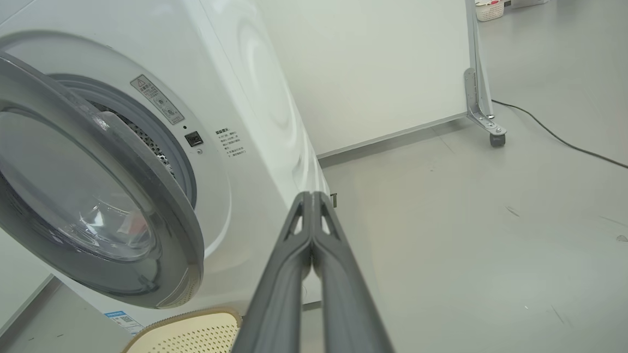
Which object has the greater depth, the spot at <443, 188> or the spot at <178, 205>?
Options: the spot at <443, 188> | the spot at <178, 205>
the spot at <443, 188>
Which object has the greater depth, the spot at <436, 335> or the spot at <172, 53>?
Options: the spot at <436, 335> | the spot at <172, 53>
the spot at <436, 335>
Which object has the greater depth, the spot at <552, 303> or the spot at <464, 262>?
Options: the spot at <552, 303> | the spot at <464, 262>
the spot at <464, 262>
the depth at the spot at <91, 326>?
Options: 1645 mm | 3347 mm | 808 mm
808 mm
